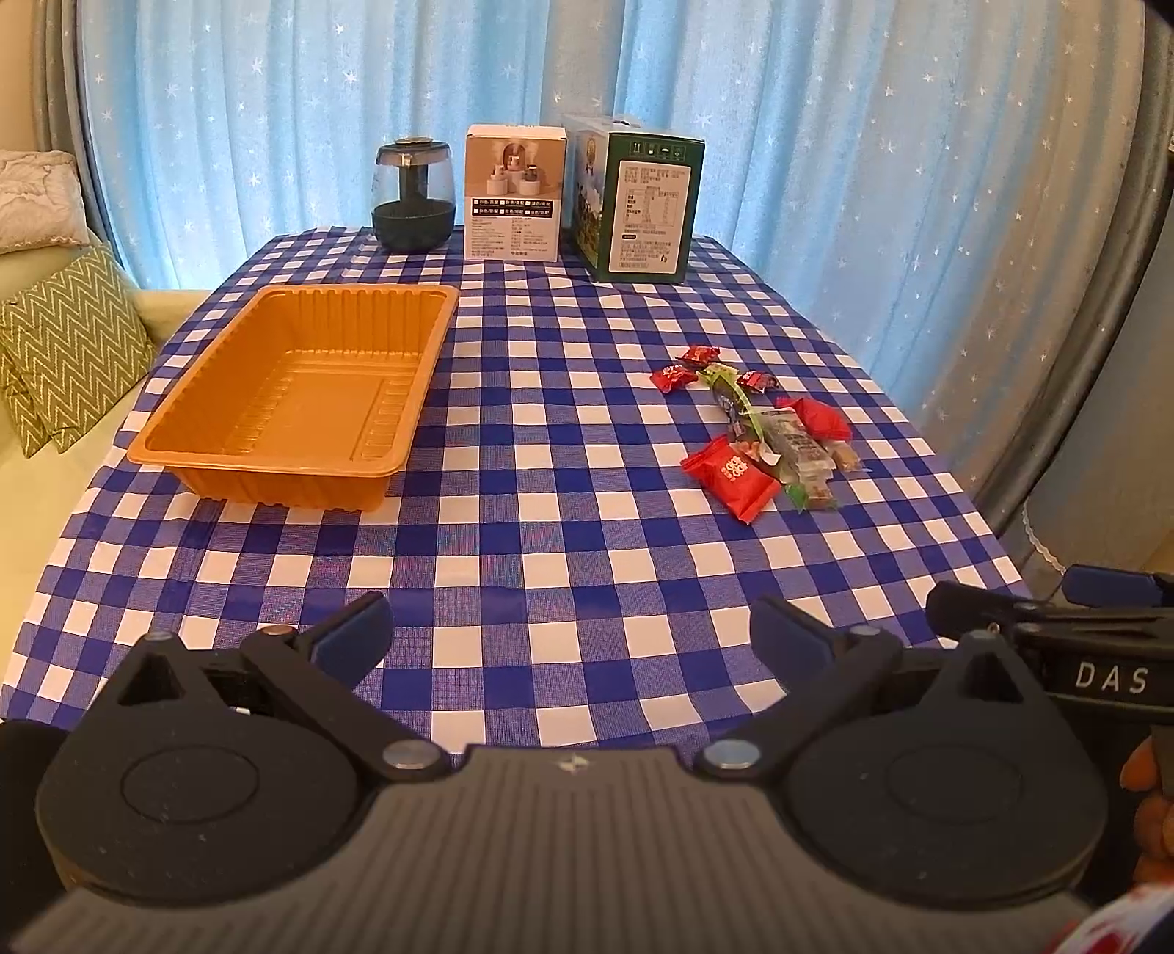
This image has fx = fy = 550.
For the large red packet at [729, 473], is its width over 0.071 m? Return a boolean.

False

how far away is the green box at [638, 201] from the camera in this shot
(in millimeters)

621 mm

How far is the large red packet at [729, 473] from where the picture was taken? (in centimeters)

39.0 cm

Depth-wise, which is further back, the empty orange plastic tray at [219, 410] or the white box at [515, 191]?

The white box

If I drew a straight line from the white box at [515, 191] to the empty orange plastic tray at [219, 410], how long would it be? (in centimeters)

47.6 cm

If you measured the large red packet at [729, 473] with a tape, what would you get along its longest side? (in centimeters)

6.3 cm

